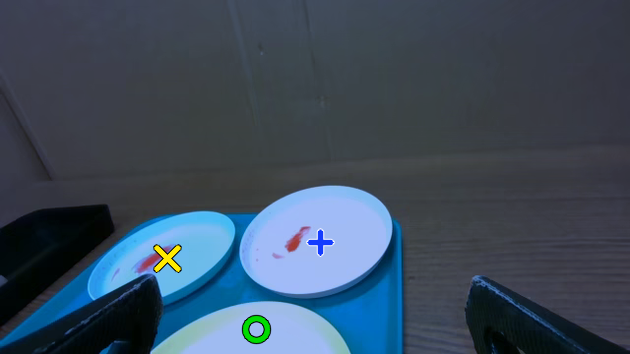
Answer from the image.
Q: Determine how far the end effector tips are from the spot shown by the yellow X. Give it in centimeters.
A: 40.8
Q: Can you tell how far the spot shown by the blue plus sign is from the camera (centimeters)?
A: 40.0
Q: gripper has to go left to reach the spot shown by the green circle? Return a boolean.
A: true
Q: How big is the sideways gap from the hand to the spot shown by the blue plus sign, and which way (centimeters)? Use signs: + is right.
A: 0.9
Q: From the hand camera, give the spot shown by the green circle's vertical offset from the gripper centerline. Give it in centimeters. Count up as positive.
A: -18.4
